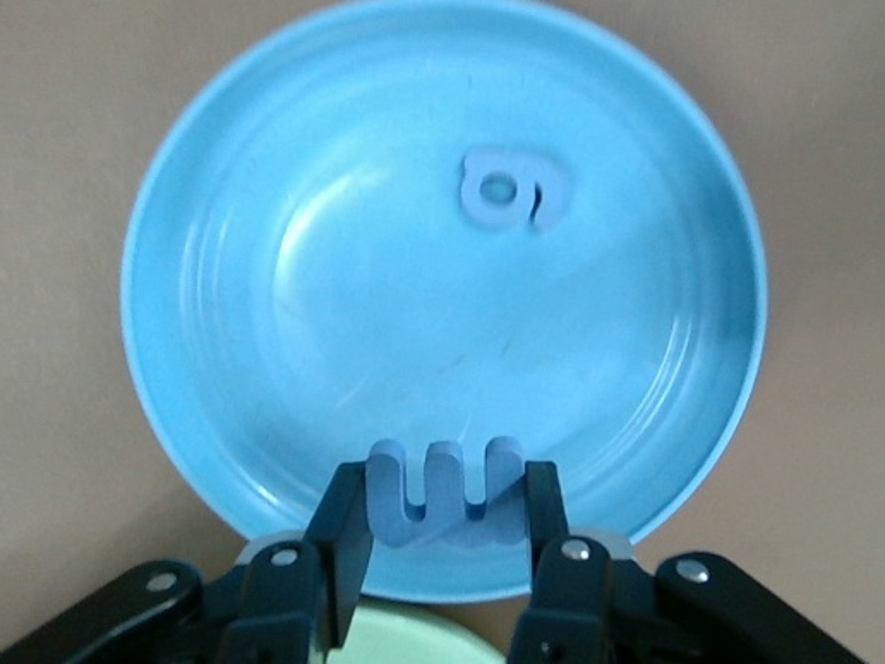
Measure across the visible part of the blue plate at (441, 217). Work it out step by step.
Physical size ≈ 19.1 cm
Opposite edges: (124, 261), (764, 266)
Size in pixels = √((764 - 124)² + (266 - 261)²) = 640 px
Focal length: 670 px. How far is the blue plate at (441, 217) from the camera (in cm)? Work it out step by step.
Depth = focal length × physical size / size in pixels = 670 × 19.1 / 640 = 20.0 cm
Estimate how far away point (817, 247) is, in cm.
22.6
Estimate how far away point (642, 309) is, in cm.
22.2
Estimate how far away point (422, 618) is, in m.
0.24
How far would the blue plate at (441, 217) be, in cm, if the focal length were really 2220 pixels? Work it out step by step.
Depth = focal length × physical size / size in pixels = 2220 × 19.1 / 640 = 66.3 cm
